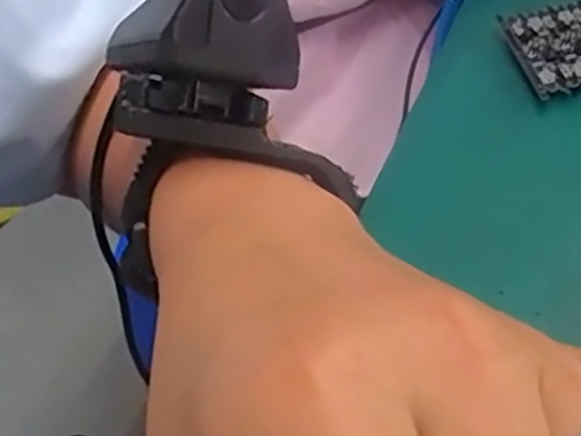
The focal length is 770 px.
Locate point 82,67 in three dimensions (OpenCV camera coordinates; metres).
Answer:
(-0.070, -0.051, 0.283)

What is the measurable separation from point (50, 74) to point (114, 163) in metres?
0.035

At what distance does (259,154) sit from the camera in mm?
203

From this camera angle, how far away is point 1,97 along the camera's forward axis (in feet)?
0.886

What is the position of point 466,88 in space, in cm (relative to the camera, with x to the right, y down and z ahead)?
(8.9, -6.5, 38.5)

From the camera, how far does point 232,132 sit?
203mm

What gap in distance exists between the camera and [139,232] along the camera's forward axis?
0.681 feet

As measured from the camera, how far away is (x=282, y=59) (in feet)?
0.623

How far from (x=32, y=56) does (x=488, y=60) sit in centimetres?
21.7

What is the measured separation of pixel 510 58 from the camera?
373 mm

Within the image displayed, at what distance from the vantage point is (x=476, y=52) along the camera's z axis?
40.1 cm

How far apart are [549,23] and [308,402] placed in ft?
1.105

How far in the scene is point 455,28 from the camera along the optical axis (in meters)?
0.439

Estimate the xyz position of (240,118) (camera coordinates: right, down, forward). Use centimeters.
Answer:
(-1.2, -2.5, 20.2)

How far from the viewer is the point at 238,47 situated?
18.6 centimetres
